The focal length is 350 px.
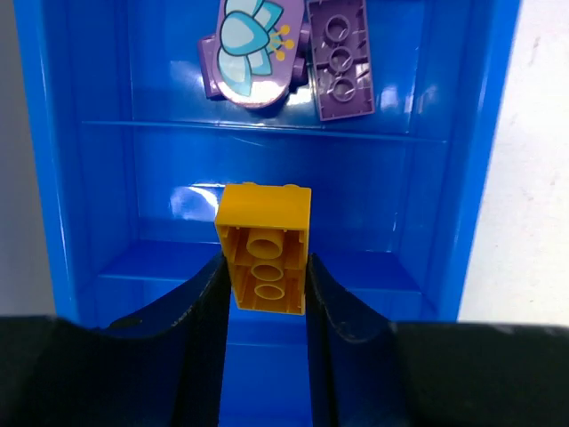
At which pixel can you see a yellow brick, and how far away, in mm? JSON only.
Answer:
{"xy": [264, 247], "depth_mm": 133}

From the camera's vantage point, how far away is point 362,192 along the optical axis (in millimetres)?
236

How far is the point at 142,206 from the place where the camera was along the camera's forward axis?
0.785 feet

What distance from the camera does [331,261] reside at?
0.23 m

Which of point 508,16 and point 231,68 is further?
point 231,68

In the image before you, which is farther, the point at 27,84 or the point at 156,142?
the point at 156,142

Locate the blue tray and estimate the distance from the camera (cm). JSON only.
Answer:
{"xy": [477, 133], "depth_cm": 14.5}

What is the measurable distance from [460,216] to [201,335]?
12.4 cm

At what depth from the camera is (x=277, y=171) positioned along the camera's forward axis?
0.765 ft

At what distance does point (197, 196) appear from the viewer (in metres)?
0.24

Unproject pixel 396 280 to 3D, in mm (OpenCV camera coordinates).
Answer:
(66, 38, 204)

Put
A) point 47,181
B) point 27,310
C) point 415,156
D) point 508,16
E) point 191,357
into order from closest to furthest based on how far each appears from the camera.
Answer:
point 191,357 < point 508,16 < point 47,181 < point 415,156 < point 27,310

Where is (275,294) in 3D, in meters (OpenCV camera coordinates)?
(-0.003, 0.035, 0.152)

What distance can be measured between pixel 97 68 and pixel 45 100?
4.4 centimetres

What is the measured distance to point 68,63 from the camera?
0.16 meters

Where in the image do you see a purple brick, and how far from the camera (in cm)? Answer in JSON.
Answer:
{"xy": [338, 58], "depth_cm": 19.8}

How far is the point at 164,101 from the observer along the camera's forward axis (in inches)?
8.73

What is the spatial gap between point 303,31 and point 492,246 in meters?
0.20

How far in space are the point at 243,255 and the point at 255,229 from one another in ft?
0.06

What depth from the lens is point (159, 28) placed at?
211mm
